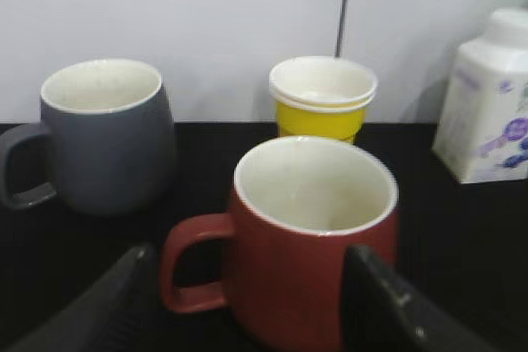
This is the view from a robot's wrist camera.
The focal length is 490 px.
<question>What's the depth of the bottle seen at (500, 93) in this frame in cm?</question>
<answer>About 33.4 cm</answer>
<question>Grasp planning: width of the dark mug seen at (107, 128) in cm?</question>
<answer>About 10.7 cm</answer>
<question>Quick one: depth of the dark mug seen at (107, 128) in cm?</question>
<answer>About 29.9 cm</answer>
